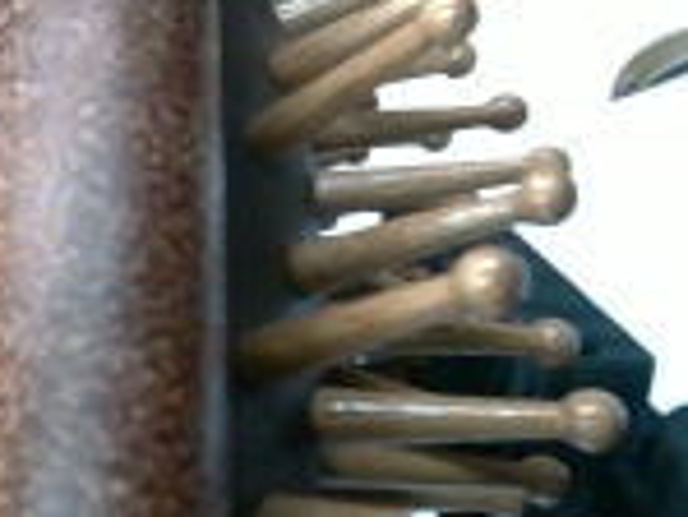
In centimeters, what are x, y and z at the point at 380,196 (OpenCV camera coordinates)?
(0.3, -0.5, 8.3)

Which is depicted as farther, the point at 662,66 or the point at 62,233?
the point at 662,66

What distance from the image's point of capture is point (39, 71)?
0.190ft

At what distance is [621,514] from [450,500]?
0.043 ft

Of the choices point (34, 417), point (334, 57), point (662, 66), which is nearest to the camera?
point (34, 417)

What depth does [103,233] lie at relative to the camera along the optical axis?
0.056m

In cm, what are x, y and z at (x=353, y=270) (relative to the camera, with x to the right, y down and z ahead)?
(0.0, 0.1, 7.8)

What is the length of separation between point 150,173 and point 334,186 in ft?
0.094

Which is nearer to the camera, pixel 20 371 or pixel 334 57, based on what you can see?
pixel 20 371

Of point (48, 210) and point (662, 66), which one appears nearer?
point (48, 210)

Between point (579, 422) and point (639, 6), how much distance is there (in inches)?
12.67

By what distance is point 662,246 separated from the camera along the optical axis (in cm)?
29.8

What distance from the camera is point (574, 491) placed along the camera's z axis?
0.274ft

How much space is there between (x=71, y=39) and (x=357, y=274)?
0.098 feet

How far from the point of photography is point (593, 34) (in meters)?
0.373

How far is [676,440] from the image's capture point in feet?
0.262

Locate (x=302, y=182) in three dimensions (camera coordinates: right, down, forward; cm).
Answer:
(-0.4, -0.6, 8.2)

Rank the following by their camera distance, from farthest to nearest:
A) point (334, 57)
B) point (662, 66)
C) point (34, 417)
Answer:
point (662, 66)
point (334, 57)
point (34, 417)

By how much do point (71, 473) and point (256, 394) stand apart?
0.021m

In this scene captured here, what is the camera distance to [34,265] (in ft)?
0.181

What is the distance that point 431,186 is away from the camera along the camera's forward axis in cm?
8.2

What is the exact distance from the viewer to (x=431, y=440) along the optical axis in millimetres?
77

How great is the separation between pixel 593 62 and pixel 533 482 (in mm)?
307
